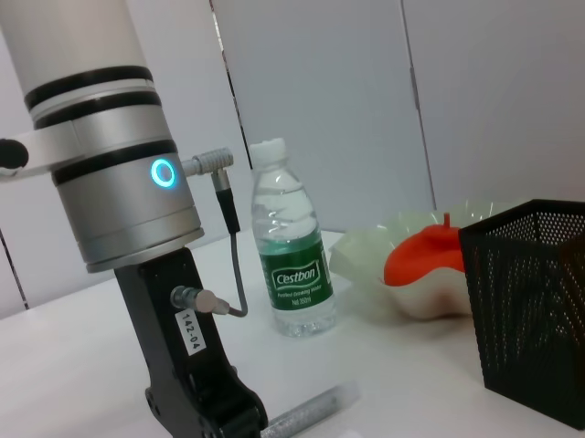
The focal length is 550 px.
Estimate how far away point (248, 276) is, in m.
0.716
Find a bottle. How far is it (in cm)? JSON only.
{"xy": [290, 265], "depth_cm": 48.4}
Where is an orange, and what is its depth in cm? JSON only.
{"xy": [425, 255], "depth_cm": 47.9}
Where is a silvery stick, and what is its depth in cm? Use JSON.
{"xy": [307, 416], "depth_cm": 36.7}
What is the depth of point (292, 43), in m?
0.785
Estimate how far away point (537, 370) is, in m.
0.324
